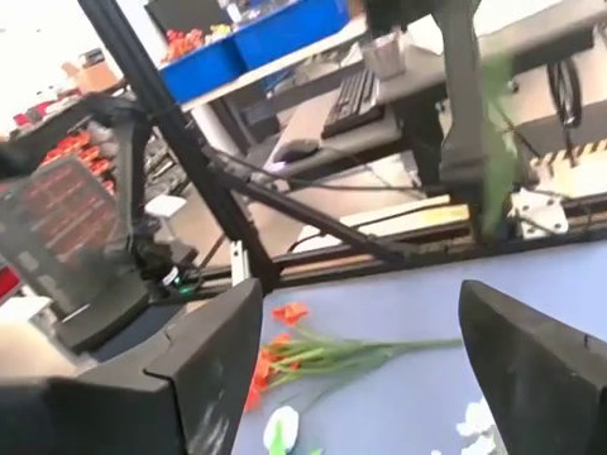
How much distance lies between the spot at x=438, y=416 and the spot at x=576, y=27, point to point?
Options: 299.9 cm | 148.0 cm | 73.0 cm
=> 73.0 cm
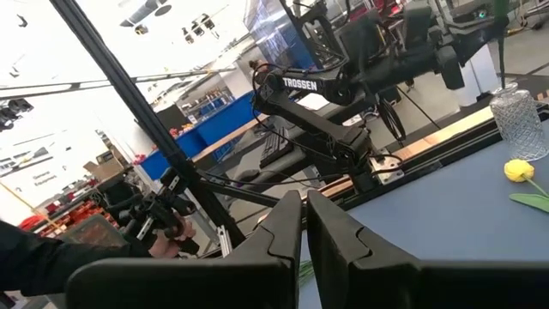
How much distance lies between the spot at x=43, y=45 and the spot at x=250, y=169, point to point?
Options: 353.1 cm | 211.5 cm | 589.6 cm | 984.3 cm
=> 353.1 cm
